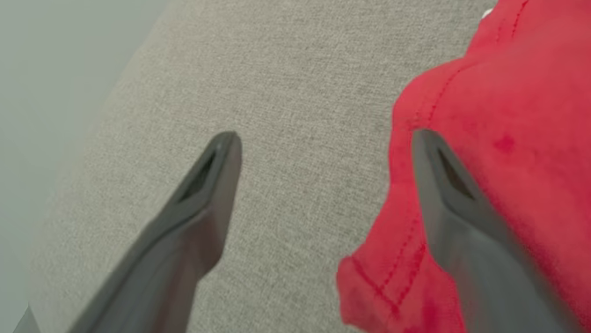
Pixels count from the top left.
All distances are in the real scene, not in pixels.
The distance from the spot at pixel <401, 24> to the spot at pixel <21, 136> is 105 cm.
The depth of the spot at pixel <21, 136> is 100 cm.
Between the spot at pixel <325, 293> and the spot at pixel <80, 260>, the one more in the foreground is the spot at pixel <325, 293>.
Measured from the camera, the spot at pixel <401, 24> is 21 cm away.
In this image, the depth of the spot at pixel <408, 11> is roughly 21 cm.
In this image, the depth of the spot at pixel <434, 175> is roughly 9 cm.
